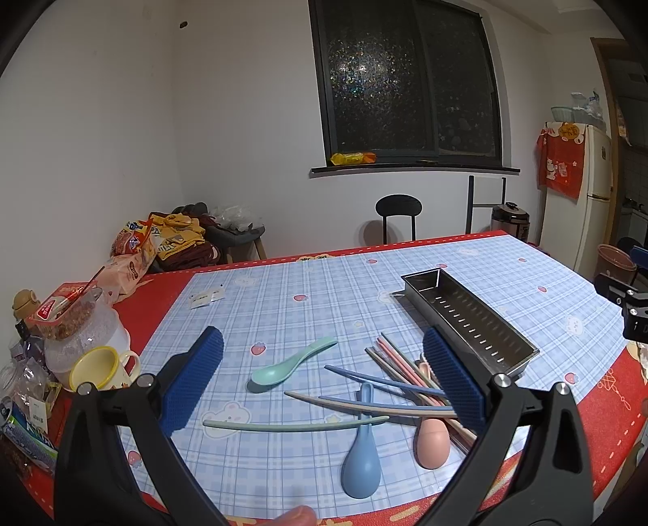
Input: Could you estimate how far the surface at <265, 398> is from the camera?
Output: 11.3 in
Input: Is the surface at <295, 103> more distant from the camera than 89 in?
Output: nope
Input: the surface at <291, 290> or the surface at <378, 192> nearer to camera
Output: the surface at <291, 290>
